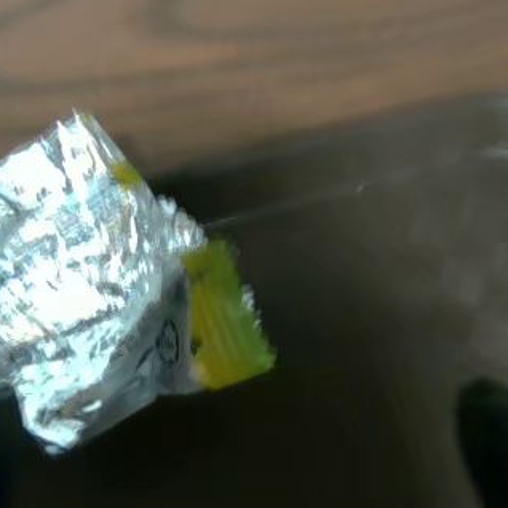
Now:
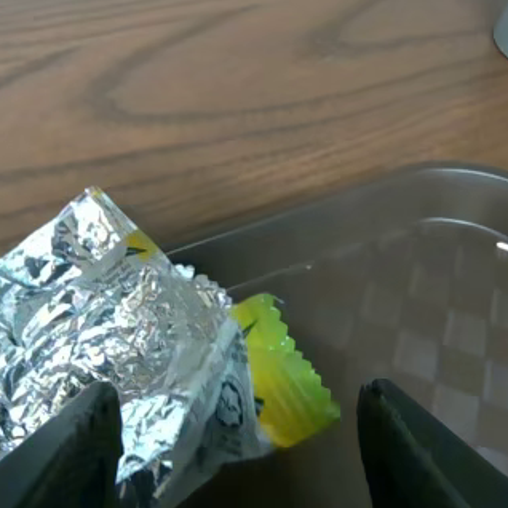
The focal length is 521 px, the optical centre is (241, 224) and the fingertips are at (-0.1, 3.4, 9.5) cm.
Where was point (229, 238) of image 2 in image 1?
[275, 158]
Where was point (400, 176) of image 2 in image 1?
[460, 105]
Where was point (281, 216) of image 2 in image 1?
[329, 140]
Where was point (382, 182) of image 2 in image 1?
[440, 110]
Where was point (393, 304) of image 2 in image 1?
[443, 233]
